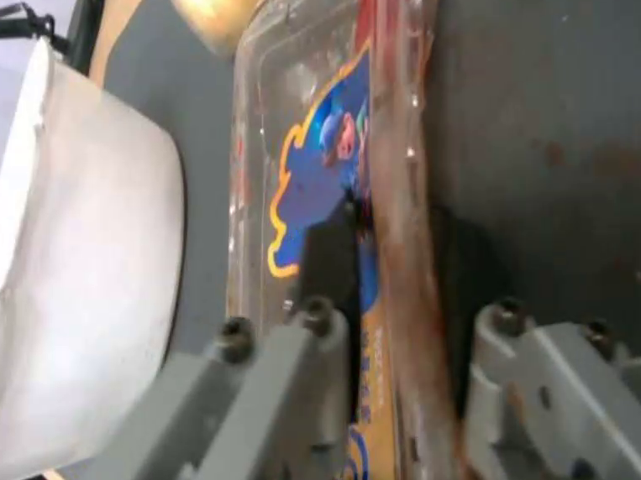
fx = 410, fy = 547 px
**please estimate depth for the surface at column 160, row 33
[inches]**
Looks like 16.0 in.

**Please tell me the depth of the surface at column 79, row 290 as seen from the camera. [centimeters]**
Estimated at 22.8 cm.

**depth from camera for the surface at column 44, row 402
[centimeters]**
Somewhere near 22.9 cm.

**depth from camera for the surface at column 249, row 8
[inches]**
8.8 in.

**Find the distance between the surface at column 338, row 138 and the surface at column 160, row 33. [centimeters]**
Around 32.7 cm, point to point.

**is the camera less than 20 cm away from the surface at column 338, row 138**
yes

